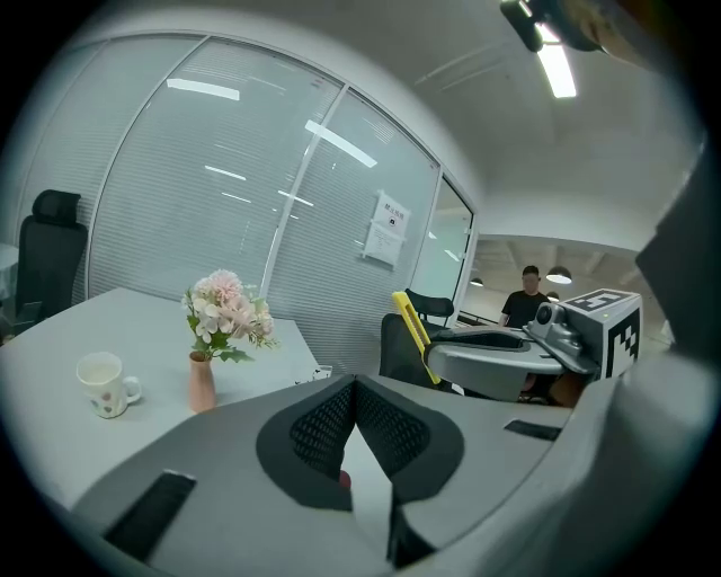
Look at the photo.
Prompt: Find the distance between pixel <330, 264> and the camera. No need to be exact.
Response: Measured from the camera, pixel <330, 264> is 1032 mm away.

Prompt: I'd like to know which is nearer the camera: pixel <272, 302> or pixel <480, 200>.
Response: From the camera's viewpoint, the closer of pixel <272, 302> and pixel <480, 200> is pixel <272, 302>.

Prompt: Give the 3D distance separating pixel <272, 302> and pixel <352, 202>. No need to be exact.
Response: The actual distance between pixel <272, 302> and pixel <352, 202> is close to 781 mm.

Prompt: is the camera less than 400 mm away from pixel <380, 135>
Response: No.

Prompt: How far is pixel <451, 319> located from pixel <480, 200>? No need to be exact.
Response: Measured in 3D, the distance from pixel <451, 319> to pixel <480, 200> is 1698 mm.

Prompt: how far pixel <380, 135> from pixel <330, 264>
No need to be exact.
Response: Pixel <380, 135> and pixel <330, 264> are 1043 mm apart.

